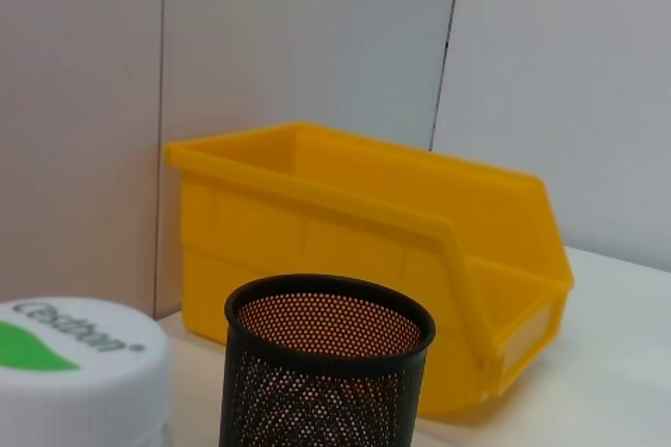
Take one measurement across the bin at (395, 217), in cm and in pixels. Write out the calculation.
Actual size ≈ 23.5 cm
Opposite edges: (181, 226), (560, 316)
Size in the image = √((560 − 181)² + (316 − 226)²) = 390 px
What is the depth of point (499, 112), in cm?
82.7
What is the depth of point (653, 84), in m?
0.76
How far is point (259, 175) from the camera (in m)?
0.46
